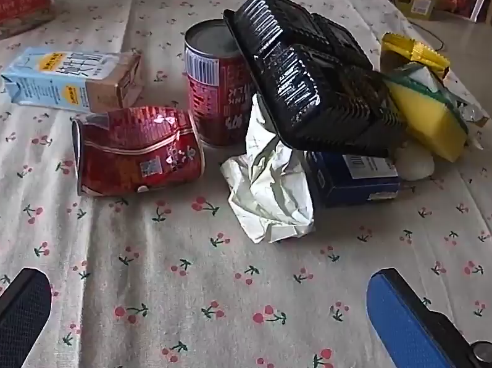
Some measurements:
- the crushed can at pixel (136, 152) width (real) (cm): 8
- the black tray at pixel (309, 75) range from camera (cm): 19
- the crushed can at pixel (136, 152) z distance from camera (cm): 24
